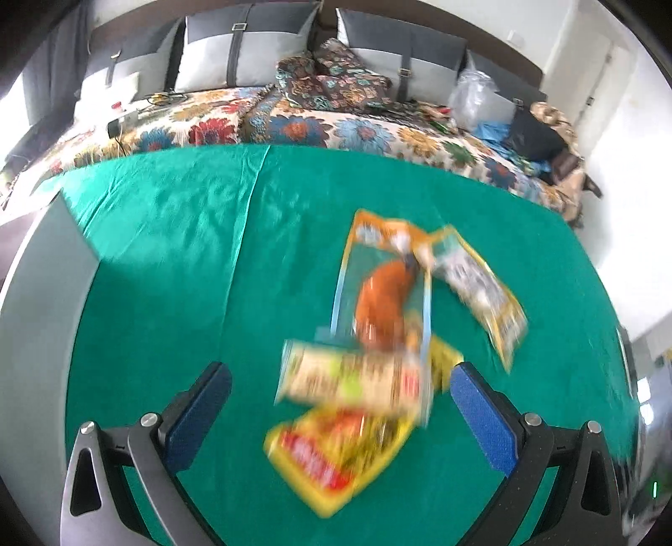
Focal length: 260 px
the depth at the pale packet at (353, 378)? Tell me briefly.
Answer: 6.1 inches or so.
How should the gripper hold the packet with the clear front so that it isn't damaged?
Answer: Gently, by an edge, without squeezing.
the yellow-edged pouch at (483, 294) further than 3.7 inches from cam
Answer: yes
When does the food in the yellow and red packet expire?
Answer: Can't tell from the photo.
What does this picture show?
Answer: A two-fingered gripper is over a green-covered surface with a small pile of packets on it, and behind that is a bed with a floral cover and grey cushions.
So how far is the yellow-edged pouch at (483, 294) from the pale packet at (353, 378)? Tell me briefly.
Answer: Roughly 5.9 inches in a straight line.
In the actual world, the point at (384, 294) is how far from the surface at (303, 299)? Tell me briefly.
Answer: Estimated: 2.6 inches.
